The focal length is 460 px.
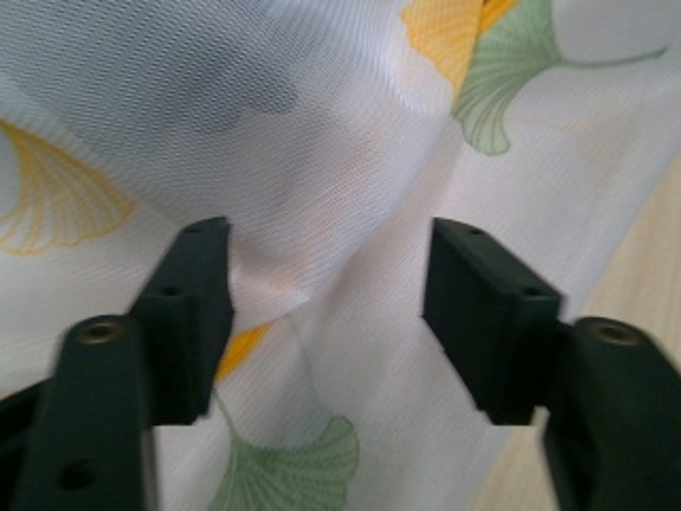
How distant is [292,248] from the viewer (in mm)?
99

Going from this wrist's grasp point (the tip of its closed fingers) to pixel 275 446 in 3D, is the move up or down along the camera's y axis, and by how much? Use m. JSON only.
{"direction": "down", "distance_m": 0.045}

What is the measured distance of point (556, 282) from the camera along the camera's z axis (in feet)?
0.462

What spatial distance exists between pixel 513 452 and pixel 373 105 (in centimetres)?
9.8

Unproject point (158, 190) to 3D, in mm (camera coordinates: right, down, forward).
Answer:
(-37, -13, 92)

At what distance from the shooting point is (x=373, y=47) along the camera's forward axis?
0.096m

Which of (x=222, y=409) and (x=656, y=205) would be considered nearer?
(x=222, y=409)

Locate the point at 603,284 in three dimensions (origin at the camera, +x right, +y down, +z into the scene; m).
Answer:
(0.078, 0.009, 0.145)

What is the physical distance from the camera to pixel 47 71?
0.299 ft

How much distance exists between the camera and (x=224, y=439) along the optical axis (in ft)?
0.361

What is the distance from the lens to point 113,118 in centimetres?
8.3

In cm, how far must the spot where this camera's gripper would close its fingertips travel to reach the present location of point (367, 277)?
1.7

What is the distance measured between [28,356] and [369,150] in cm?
8.5

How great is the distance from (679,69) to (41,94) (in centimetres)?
19.7

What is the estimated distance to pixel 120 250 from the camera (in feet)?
0.326

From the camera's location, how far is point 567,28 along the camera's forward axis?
0.161 meters

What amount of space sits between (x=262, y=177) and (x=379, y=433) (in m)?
0.071

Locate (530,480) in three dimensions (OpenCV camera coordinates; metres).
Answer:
(0.050, 0.060, 0.127)

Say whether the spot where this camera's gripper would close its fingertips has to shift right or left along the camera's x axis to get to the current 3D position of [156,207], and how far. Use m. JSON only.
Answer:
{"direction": "left", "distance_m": 0.038}

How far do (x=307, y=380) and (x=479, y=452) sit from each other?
50 millimetres

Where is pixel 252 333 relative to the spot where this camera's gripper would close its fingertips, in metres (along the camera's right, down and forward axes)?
(-0.022, 0.017, 0.001)

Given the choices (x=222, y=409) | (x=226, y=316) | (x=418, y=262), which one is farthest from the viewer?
(x=418, y=262)

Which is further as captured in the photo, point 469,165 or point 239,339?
point 469,165

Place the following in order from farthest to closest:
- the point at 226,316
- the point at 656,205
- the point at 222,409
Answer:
the point at 656,205, the point at 222,409, the point at 226,316

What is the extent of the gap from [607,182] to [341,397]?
0.108 meters

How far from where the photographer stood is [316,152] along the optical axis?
9.7 centimetres

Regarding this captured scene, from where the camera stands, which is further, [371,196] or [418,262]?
[418,262]
